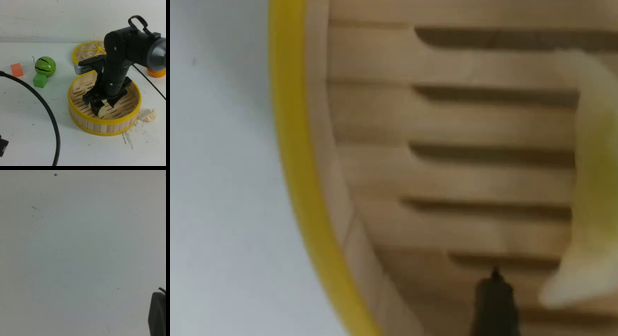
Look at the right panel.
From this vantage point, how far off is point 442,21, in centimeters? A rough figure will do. 14 cm
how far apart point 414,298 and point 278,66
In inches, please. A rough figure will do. 3 in
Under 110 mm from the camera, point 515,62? no
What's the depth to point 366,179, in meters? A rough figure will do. 0.15 m
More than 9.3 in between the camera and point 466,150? no
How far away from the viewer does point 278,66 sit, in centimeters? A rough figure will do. 11 cm
